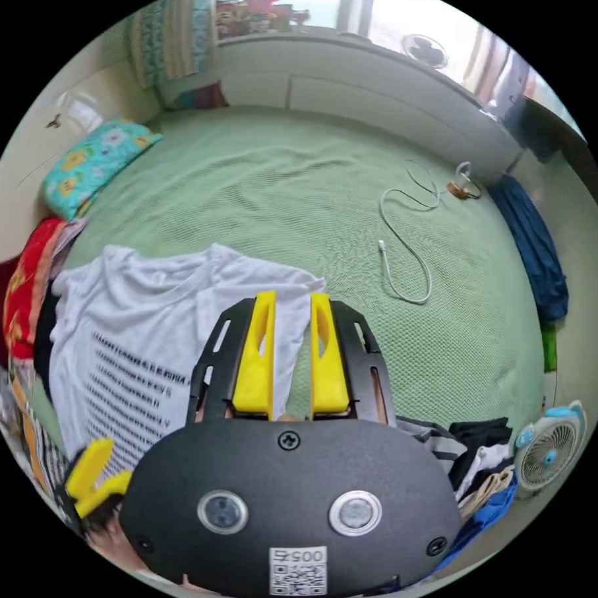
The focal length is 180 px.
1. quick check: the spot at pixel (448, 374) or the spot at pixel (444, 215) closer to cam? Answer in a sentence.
Of the spot at pixel (448, 374) and the spot at pixel (444, 215), the shallower in depth is the spot at pixel (448, 374).
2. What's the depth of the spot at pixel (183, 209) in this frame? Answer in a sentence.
The distance from the camera to the spot at pixel (183, 209) is 308 millimeters.
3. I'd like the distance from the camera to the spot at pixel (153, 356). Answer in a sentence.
Seen from the camera, the spot at pixel (153, 356) lies at a depth of 208 millimeters.
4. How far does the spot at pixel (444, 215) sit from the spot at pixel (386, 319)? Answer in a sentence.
A straight line from the spot at pixel (386, 319) to the spot at pixel (444, 215) would be 402 millimeters long.
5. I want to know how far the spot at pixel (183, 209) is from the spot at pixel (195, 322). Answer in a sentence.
The real-world distance between the spot at pixel (183, 209) and the spot at pixel (195, 322) is approximately 247 millimeters.
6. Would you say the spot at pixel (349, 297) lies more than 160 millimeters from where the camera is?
yes
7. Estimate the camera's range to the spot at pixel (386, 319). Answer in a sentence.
The depth at the spot at pixel (386, 319) is 258 millimeters.
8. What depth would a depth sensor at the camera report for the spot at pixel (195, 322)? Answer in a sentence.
The spot at pixel (195, 322) is at a depth of 229 millimeters.
